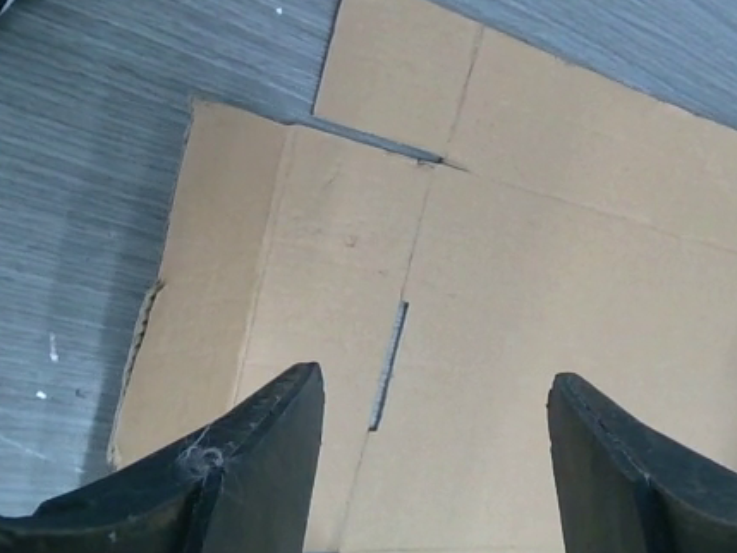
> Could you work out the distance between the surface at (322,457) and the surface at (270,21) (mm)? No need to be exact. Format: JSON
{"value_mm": 177}
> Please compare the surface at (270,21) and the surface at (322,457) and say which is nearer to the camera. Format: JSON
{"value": "surface at (270,21)"}
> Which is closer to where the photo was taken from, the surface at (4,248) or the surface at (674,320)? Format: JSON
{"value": "surface at (4,248)"}
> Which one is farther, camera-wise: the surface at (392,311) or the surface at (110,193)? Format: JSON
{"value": "surface at (392,311)"}
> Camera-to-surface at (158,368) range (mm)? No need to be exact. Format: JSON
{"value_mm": 261}
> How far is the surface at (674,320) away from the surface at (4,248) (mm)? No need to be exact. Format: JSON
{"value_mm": 312}
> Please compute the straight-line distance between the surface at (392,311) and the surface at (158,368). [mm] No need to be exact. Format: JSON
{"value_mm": 96}
